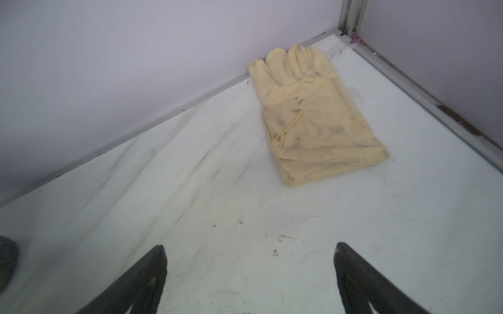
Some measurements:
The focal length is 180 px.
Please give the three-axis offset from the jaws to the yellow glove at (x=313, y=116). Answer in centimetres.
Right 10 cm, then up 2 cm, then forward 20 cm
